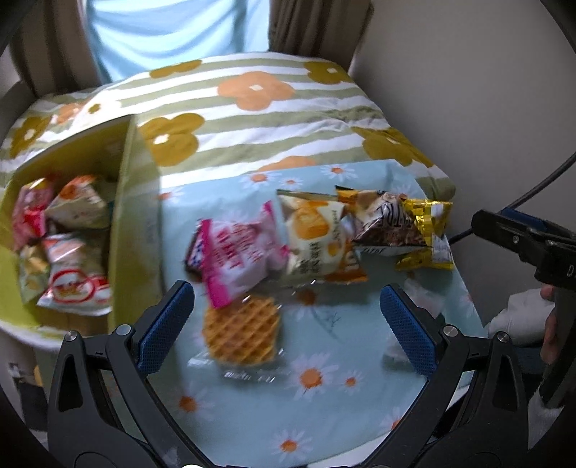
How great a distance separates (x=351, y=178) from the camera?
0.359m

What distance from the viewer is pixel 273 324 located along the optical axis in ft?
0.722

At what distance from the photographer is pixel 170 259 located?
0.837 feet

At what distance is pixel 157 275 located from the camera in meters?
0.223

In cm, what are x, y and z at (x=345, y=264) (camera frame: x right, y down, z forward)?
(6.6, 5.0, 24.8)

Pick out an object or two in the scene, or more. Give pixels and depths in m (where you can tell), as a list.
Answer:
- cream-orange packet (317, 234): 0.245 m
- light-blue daisy cloth (324, 389): 0.205 m
- pink packet (238, 259): 0.230 m
- wall (468, 90)
- brown packet (385, 223): 0.250 m
- yellow-green box (133, 223): 0.177 m

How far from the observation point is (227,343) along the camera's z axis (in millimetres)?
199

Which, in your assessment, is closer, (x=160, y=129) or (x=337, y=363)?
(x=337, y=363)

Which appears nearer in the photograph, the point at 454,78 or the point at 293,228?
the point at 293,228

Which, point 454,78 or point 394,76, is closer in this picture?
point 454,78

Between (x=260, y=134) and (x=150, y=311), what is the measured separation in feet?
2.106

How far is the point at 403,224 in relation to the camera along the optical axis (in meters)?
0.255

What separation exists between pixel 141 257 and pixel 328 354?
0.234m

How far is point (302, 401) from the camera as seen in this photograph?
19.5 cm

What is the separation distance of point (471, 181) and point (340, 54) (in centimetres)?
101.7

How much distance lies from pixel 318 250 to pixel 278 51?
125.2 centimetres

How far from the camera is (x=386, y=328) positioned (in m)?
0.248

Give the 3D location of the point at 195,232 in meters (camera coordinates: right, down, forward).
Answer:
(-0.121, 0.014, 0.269)
